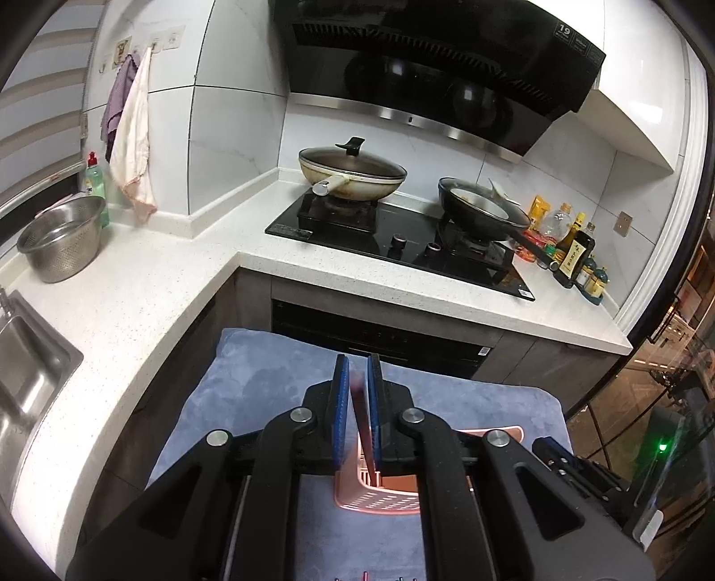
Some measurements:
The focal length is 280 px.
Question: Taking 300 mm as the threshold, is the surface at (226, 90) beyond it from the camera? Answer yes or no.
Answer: Yes

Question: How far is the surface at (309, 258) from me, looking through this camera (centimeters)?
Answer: The camera is 59.4 cm from the surface at (309, 258).

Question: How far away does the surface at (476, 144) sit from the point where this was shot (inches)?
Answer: Looks like 32.6 in.

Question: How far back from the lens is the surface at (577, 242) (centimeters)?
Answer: Around 76.5 cm.

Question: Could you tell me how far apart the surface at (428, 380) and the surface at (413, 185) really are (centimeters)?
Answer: ~79.3 cm

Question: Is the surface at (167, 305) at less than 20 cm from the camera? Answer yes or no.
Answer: No

